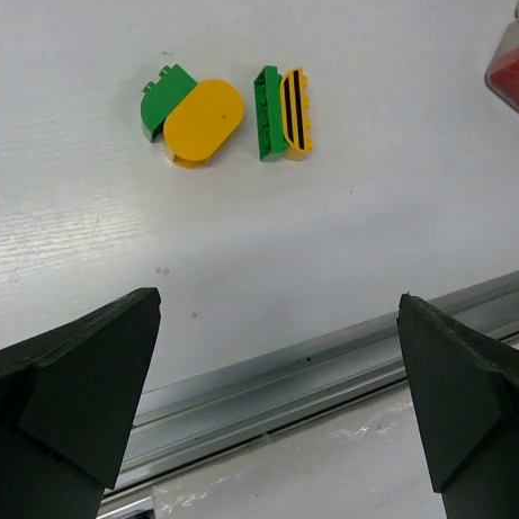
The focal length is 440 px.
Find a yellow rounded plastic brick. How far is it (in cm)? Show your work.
Location: (209, 113)
Edge pixels: (171, 157), (232, 87)
Size in the image = √((232 - 171)² + (157 - 87)²) = 93 px
Actual size ≈ 6.5 cm
Distance = focal length · actual size / size in the image = 440 · 6.5 / 93 = 30.8 cm
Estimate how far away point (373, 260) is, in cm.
37.7
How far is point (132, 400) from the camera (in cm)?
12.8
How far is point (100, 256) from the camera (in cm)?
31.0
